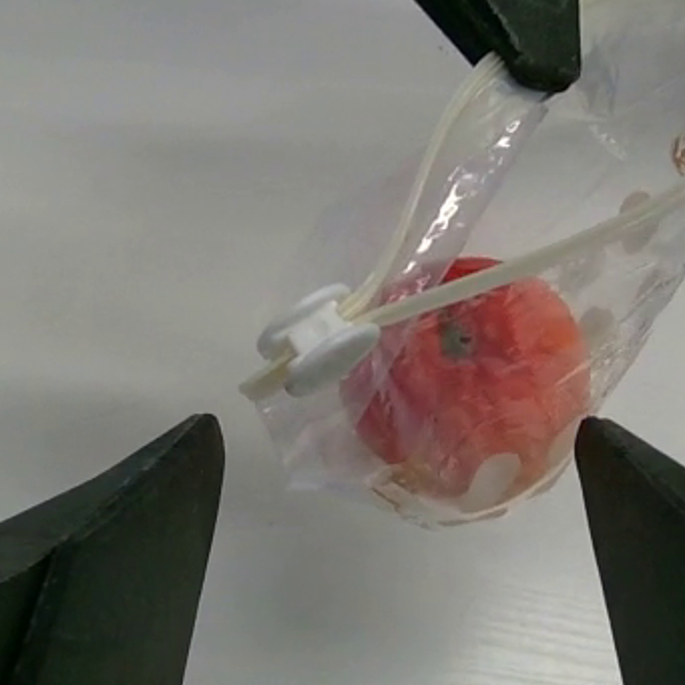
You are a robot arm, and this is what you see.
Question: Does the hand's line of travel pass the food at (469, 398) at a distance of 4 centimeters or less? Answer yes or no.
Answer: yes

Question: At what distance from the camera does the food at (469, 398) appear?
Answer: 17 centimeters

